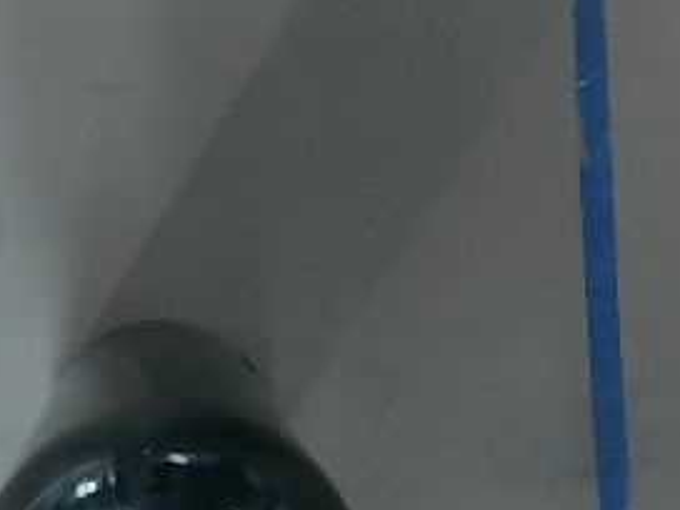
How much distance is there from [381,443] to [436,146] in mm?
92

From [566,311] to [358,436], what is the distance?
0.243 ft

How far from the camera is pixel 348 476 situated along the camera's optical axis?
0.358 metres

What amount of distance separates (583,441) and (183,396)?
18.5cm

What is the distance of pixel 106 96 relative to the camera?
0.337 metres

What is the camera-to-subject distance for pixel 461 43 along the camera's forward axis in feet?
1.159

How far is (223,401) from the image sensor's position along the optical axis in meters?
0.226

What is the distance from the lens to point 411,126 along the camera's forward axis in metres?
0.353

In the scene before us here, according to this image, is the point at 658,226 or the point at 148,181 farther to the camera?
the point at 658,226

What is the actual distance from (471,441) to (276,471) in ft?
0.572

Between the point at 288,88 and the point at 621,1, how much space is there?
104mm

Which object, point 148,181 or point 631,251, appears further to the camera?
point 631,251

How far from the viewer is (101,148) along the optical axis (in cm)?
33.8

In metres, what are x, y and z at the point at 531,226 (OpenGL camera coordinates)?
(0.057, 0.009, -0.361)

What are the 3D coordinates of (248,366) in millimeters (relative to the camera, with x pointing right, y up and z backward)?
(-27, -33, -339)

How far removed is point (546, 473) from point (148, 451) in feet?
0.666

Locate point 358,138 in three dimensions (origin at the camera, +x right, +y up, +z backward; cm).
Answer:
(0.5, 3.5, -35.0)

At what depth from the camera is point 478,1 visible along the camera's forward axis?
0.353 metres

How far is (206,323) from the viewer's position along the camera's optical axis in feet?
1.140

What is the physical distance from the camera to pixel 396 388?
358 millimetres

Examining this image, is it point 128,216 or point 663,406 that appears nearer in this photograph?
point 128,216
